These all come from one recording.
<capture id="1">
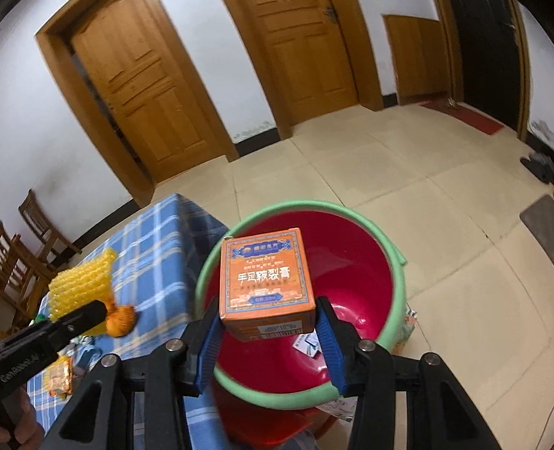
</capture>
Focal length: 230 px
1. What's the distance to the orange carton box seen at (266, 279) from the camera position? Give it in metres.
0.107 meters.
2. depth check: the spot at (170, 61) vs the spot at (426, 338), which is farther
The spot at (170, 61).
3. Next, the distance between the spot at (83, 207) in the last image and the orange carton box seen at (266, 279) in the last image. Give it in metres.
2.354 meters.
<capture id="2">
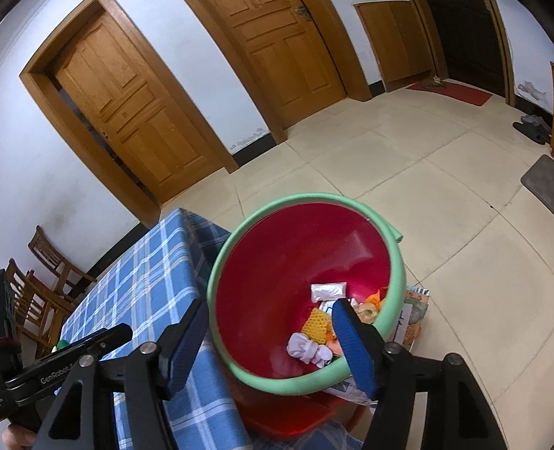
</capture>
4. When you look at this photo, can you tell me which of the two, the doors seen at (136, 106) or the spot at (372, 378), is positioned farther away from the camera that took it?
The doors seen at (136, 106).
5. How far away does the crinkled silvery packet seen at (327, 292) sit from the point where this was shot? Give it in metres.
0.426 meters.
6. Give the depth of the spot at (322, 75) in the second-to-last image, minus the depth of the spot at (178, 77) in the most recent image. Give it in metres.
0.423 meters.
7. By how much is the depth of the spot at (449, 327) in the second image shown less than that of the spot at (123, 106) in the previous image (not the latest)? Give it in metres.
0.979 meters.
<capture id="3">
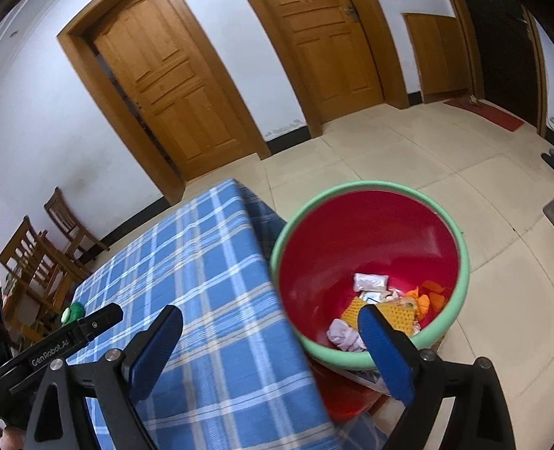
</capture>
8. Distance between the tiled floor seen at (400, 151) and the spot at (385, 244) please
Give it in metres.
1.148 meters.
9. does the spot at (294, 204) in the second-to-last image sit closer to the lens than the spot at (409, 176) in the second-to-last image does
Yes.
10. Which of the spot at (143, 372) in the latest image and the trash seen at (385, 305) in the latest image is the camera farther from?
The trash seen at (385, 305) in the latest image.
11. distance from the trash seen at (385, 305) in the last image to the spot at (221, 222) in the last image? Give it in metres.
0.309 meters.
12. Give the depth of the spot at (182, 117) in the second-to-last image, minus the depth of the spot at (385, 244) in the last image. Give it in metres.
1.237 meters.
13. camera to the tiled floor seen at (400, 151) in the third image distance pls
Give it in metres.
1.231 meters.
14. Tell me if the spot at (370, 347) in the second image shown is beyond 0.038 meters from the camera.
Yes.
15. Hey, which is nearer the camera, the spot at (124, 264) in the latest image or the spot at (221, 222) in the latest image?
The spot at (221, 222) in the latest image.
